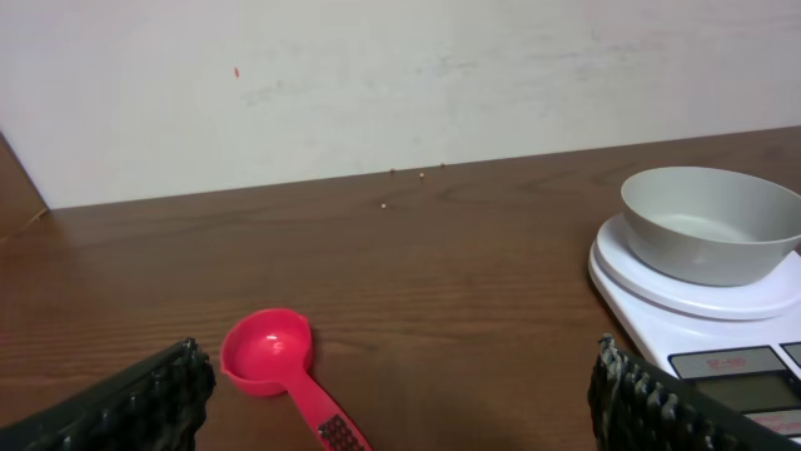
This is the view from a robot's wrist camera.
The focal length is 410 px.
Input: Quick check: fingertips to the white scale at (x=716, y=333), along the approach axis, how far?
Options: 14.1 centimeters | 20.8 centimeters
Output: 14.1 centimeters
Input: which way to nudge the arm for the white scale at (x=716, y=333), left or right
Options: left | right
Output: right
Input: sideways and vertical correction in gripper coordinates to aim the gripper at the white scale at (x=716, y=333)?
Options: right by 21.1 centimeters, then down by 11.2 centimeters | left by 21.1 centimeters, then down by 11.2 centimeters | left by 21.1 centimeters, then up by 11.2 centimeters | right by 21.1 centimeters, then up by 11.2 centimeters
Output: right by 21.1 centimeters, then down by 11.2 centimeters
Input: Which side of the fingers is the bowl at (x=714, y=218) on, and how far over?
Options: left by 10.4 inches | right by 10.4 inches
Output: right by 10.4 inches
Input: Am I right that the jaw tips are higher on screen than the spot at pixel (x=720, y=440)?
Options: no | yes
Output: yes
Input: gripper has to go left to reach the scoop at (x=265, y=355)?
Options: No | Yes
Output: Yes
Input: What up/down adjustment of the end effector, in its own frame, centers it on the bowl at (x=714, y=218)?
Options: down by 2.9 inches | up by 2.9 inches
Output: down by 2.9 inches
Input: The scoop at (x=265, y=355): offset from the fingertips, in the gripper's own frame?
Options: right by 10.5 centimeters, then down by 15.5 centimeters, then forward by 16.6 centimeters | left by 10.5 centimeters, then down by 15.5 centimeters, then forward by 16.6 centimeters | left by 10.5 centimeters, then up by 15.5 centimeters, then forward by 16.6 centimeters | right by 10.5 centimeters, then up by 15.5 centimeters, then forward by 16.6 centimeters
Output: left by 10.5 centimeters, then down by 15.5 centimeters, then forward by 16.6 centimeters
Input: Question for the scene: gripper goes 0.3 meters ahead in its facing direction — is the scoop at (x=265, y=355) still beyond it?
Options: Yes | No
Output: No
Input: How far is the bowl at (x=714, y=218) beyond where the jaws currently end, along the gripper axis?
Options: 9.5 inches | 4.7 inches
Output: 9.5 inches
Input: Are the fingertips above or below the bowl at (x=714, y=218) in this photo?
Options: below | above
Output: below
